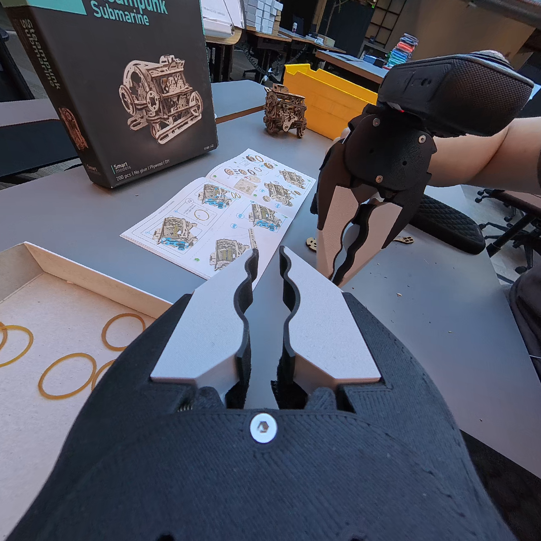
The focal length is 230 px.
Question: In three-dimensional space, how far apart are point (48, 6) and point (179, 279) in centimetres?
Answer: 22.3

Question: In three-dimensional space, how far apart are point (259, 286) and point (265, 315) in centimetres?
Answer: 3.3

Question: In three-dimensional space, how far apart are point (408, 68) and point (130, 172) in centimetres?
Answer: 27.5

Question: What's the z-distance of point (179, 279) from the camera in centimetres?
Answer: 21.2

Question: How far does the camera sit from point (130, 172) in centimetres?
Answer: 26.2

